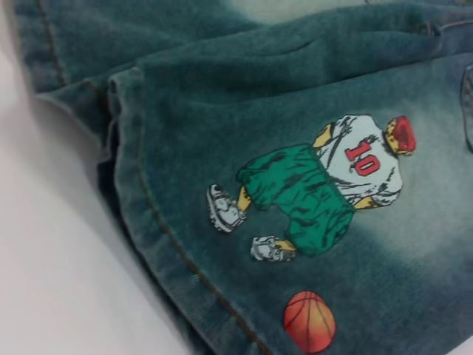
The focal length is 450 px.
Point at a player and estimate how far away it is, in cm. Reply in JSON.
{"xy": [341, 175], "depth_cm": 25.7}
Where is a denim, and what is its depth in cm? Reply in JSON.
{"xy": [188, 92], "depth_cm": 20.9}
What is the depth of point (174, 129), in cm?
20.7
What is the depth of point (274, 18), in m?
0.291
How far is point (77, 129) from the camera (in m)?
0.201
